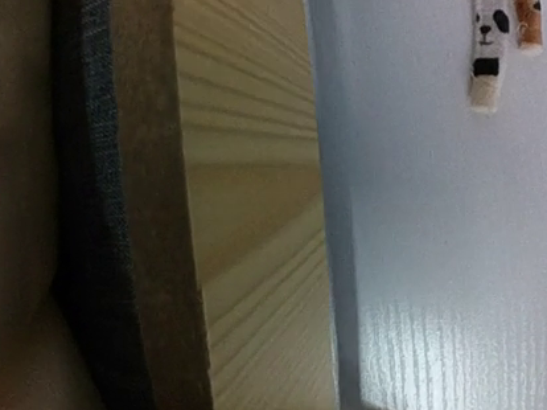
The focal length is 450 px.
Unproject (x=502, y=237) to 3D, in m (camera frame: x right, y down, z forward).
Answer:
(0.077, 0.011, 0.140)

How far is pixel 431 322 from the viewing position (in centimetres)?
15.1

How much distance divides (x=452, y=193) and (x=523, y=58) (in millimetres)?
52

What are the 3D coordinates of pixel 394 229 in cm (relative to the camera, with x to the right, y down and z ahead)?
(4.1, 0.8, 15.2)

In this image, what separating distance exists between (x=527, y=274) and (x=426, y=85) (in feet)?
0.240

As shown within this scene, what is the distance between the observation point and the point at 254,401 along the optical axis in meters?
0.066

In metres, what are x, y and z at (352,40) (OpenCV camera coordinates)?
(0.027, -0.056, 0.148)

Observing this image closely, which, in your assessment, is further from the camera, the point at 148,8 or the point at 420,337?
the point at 420,337

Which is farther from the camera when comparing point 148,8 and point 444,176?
point 444,176

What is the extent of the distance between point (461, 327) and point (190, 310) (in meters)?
0.124

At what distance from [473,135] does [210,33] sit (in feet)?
0.358

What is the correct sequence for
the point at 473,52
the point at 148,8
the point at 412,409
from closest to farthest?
1. the point at 148,8
2. the point at 473,52
3. the point at 412,409

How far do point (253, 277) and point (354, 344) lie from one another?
4.16 inches

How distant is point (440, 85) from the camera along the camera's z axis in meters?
0.141

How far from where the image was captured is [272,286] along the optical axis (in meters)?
0.075

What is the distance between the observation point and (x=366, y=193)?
153 mm

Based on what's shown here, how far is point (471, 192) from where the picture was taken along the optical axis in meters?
0.142

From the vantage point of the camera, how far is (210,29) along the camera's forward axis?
0.060m

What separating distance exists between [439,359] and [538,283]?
0.146ft

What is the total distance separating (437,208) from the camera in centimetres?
14.6

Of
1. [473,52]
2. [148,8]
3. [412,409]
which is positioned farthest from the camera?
[412,409]

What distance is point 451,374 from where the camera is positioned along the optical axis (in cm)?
15.0
